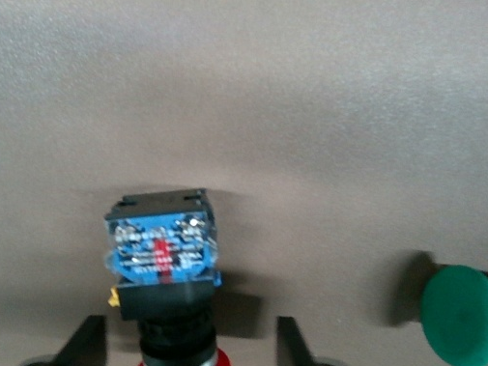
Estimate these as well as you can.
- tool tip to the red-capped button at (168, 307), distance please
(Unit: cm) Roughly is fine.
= 5
